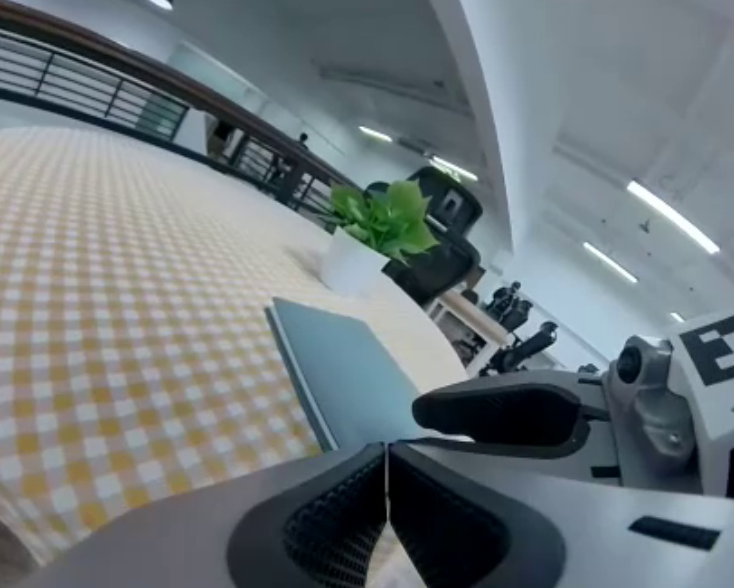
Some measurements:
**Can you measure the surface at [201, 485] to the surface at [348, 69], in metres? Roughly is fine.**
Looks like 6.8 meters.

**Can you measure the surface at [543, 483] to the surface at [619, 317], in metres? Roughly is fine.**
Looks like 6.5 meters.

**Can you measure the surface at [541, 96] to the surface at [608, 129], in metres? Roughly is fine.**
Looks like 1.2 meters.

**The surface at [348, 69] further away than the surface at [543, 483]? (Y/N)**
Y.

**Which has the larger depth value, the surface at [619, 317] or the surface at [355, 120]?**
The surface at [355, 120] lies farther out.

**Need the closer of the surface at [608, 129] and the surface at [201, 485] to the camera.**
Looks like the surface at [201, 485].

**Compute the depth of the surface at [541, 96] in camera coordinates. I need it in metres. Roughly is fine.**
Estimated at 2.2 meters.

